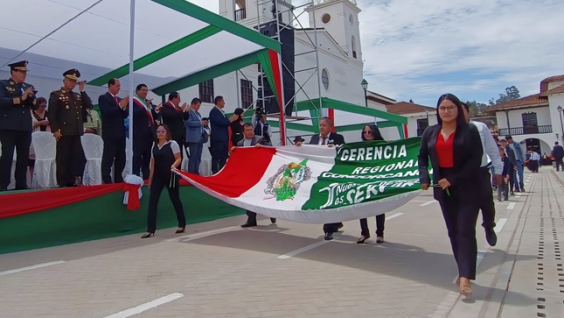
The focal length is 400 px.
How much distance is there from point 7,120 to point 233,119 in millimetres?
4392

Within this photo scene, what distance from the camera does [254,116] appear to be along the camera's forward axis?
924 centimetres

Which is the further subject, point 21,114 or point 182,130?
point 182,130

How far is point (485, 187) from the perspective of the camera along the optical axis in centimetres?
434

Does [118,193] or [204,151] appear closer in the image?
[118,193]

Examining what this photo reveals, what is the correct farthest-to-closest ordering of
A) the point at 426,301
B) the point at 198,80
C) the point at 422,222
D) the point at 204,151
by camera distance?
the point at 204,151, the point at 198,80, the point at 422,222, the point at 426,301

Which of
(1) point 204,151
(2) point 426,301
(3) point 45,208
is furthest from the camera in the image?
(1) point 204,151

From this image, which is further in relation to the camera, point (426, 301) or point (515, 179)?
point (515, 179)

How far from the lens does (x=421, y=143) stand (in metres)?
3.81

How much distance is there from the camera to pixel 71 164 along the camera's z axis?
21.3 ft

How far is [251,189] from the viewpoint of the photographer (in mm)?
6223

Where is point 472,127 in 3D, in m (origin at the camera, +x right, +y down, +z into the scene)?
(1.66, -0.27, 3.50)

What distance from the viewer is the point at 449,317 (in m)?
2.94

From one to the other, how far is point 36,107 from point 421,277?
5896mm

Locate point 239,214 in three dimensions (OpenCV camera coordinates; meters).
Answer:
(-0.93, 1.19, 8.68)

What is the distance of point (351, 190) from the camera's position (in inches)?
187

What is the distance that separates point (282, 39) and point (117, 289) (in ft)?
41.7

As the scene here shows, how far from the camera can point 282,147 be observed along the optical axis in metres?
6.52

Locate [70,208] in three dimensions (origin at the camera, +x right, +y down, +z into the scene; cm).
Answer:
(-305, 72, 577)

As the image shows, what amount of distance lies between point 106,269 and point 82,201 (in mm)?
1918

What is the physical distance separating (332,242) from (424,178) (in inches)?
87.4

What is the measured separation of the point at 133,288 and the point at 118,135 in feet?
12.4

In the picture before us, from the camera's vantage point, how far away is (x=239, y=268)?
4.34 m
